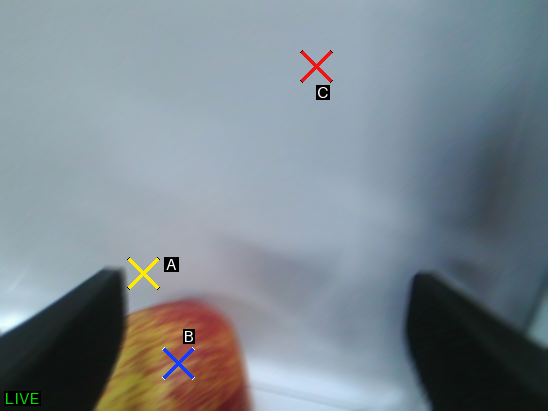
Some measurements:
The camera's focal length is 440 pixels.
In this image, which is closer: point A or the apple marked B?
The apple marked B
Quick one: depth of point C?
13.7 centimetres
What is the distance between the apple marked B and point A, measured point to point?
5.6 centimetres
